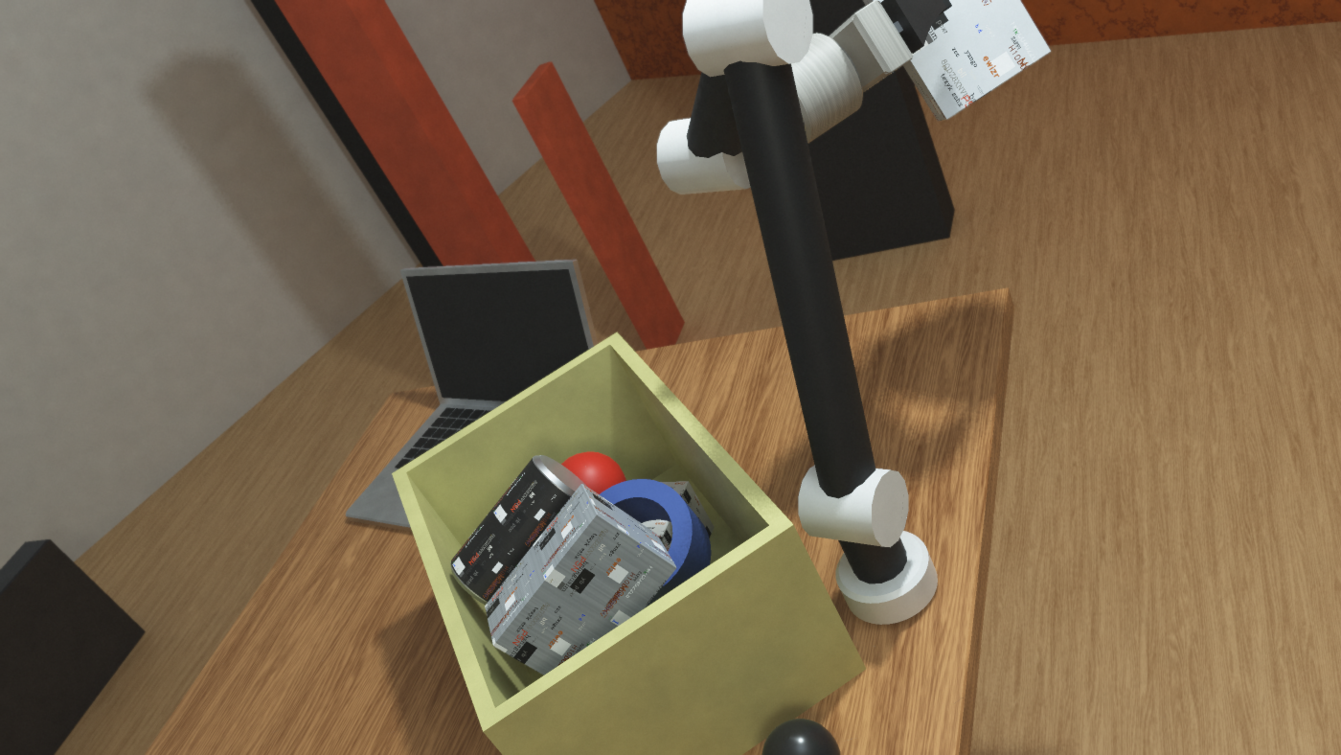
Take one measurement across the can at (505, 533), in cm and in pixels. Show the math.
Actual span ≈ 12.9 cm
Edge pixels: (461, 586), (563, 466)
Apparent span = sqrt((563 - 461)^2 + (586 - 466)^2) = 157 px
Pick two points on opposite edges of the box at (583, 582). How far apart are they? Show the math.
Actual span ≈ 13.5 cm
Edge pixels: (521, 662), (633, 519)
Apparent span = sqrt((633 - 521)^2 + (662 - 519)^2) = 182 px
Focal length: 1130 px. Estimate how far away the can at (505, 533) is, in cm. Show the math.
Depth = focal length * actual span / apparent span = 1130 * 12.9 / 157 = 92.8 cm
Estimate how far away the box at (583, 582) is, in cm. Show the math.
Depth = focal length * actual span / apparent span = 1130 * 13.5 / 182 = 83.8 cm
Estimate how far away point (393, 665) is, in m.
1.144
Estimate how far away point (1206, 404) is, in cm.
214.5
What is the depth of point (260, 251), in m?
3.884
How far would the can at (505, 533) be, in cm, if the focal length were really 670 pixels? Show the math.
Depth = focal length * actual span / apparent span = 670 * 12.9 / 157 = 55.1 cm
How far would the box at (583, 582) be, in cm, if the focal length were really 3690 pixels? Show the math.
Depth = focal length * actual span / apparent span = 3690 * 13.5 / 182 = 273.7 cm
